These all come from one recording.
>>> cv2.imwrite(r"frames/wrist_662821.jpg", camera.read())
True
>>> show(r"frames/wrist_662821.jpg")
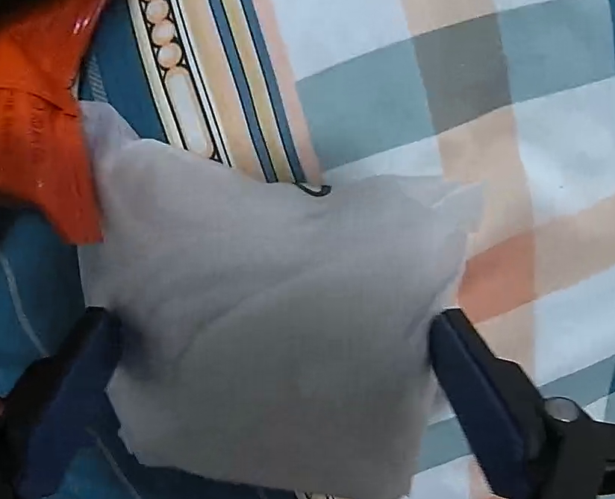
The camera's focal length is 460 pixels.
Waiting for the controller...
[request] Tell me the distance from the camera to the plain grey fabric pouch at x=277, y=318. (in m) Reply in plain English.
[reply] Somewhere near 0.122 m.
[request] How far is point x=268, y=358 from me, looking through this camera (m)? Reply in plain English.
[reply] It's about 0.124 m away.
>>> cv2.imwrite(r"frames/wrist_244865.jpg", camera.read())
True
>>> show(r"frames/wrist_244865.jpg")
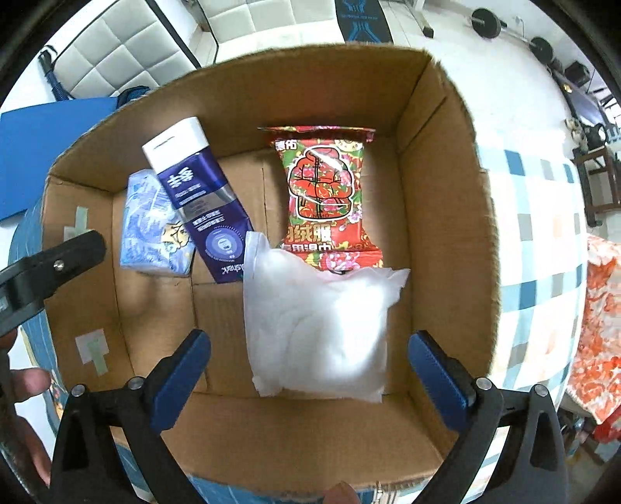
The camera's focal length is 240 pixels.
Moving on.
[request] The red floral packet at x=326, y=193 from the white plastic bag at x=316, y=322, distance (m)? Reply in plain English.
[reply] About 0.085 m.
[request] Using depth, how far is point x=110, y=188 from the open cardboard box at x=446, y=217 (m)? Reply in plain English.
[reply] It comes to 0.325 m.
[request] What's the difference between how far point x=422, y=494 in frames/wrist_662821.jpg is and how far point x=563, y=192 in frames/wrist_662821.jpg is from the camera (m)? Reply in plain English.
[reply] by 0.054 m
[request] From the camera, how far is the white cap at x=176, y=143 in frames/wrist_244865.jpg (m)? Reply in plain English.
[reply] 0.125 m or so.
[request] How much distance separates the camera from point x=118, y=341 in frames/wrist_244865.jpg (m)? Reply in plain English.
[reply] That's 0.210 m.
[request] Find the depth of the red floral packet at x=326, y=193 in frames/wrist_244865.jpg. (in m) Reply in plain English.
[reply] 0.159 m from the camera.
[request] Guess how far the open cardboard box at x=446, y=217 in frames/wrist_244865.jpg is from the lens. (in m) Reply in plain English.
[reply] The depth is 0.126 m.
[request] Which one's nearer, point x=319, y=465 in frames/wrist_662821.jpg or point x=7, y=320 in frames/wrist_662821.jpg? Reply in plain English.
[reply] Going with point x=319, y=465 in frames/wrist_662821.jpg.
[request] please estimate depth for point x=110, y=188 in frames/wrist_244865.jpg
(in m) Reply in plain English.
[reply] It's 0.196 m away.
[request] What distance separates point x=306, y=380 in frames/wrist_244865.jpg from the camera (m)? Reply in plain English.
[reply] Looks like 0.143 m.
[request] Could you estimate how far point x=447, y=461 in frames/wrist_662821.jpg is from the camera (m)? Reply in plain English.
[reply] Roughly 0.187 m from the viewpoint.
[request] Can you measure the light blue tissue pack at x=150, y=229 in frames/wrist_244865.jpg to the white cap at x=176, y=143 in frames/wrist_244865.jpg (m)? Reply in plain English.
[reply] approx 0.087 m
